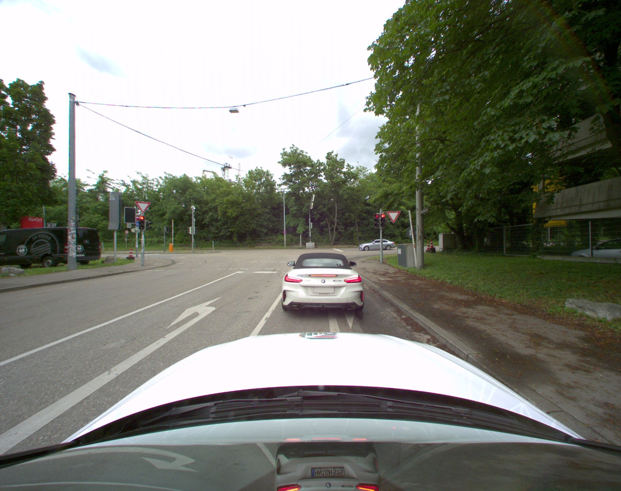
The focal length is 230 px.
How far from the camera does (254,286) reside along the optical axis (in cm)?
822

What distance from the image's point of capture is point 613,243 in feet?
30.6

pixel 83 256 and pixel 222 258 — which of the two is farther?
pixel 222 258

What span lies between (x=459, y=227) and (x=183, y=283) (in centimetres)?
1922

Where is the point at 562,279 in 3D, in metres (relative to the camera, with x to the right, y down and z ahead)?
(6.78, 0.96, 6.35)

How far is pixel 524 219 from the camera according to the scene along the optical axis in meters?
18.9

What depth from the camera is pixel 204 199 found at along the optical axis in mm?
38417

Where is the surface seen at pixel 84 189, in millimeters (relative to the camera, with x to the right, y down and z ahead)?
(-46892, -10895, 47387)

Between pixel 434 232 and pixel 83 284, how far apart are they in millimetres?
44336

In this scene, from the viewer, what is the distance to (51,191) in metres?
18.9

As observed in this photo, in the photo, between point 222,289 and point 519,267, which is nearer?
point 222,289

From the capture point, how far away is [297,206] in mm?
40667

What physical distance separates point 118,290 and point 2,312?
247 cm

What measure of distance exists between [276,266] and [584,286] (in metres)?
12.3

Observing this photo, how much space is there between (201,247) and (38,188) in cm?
2241

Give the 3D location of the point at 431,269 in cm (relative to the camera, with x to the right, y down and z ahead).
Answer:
(517, 110, 1033)

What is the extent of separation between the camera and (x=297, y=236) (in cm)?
4163

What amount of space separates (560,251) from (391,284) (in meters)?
11.4

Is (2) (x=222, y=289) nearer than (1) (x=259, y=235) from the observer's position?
Yes

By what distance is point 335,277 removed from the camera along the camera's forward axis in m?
4.76

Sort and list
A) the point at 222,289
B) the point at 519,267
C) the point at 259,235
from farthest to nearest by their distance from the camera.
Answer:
the point at 259,235 > the point at 519,267 > the point at 222,289

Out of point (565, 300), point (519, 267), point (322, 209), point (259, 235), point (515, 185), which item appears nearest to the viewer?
point (565, 300)

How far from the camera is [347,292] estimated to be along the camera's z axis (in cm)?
470
